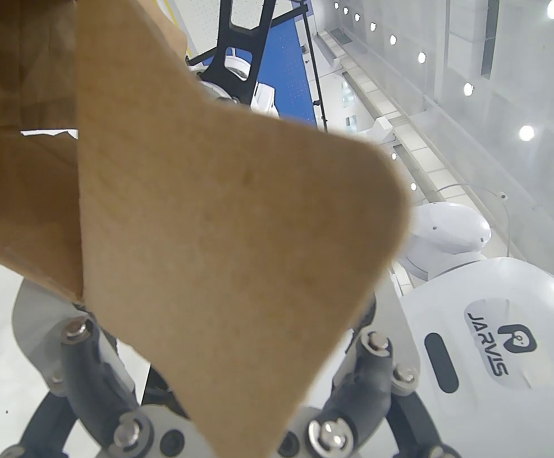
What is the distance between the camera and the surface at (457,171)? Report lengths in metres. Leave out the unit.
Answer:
4.76
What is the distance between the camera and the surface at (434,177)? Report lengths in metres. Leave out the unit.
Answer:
4.92
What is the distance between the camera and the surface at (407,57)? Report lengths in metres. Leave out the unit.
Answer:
5.10
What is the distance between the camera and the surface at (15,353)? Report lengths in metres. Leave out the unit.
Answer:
0.20
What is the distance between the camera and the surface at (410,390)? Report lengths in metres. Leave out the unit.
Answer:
0.08
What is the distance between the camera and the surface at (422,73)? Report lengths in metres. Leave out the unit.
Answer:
4.93
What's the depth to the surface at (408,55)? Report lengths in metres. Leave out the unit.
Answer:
5.04
